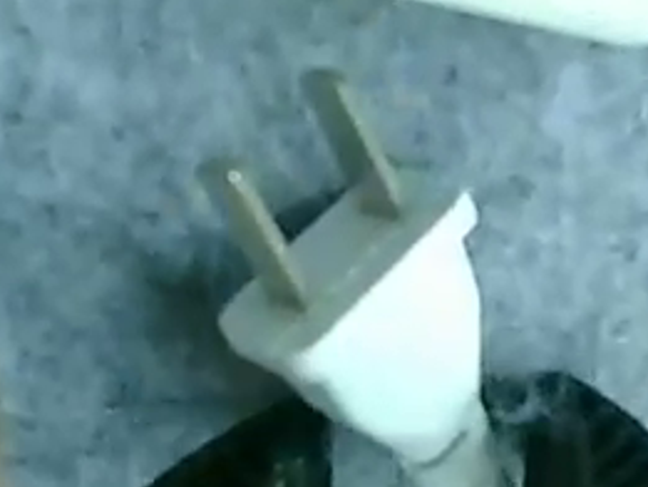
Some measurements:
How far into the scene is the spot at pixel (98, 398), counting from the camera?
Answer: Roughly 0.124 m
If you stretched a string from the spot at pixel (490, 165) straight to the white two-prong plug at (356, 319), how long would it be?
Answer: Roughly 0.022 m
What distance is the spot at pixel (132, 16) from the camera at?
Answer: Roughly 0.103 m
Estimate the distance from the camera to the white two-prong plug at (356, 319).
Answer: Roughly 0.095 m
